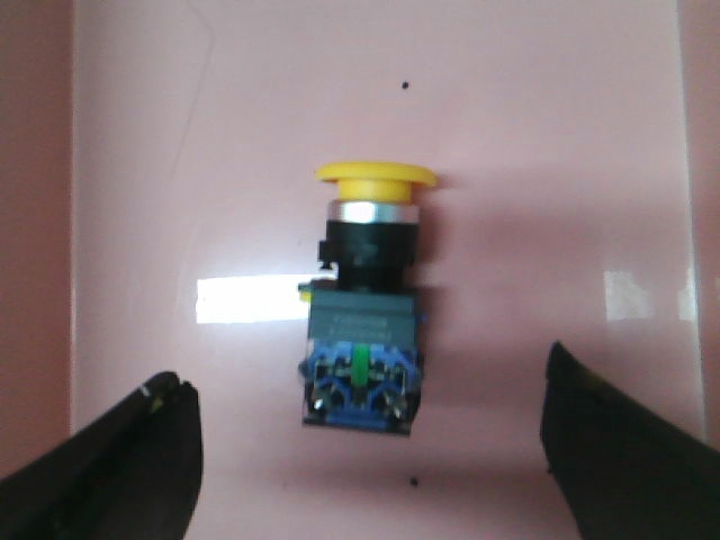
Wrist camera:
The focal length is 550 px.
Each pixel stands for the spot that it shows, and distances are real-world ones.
| the spot at pixel [77, 277] ↔ the spot at pixel [399, 30] distance | 15.2cm |
| measured distance the spot at pixel [293, 45] to the spot at pixel [107, 325] | 12.6cm |
| depth gap the spot at pixel [600, 291] vs the spot at pixel [370, 255] | 2.5cm |
| 3D distance between the spot at pixel [600, 291] and the spot at pixel [370, 255] | 8.4cm |
| measured depth of the spot at pixel [99, 222] | 21.3cm |
| viewer distance to the spot at pixel [77, 277] | 21.2cm |
| lens-to-spot at pixel [293, 45] distance | 20.9cm |
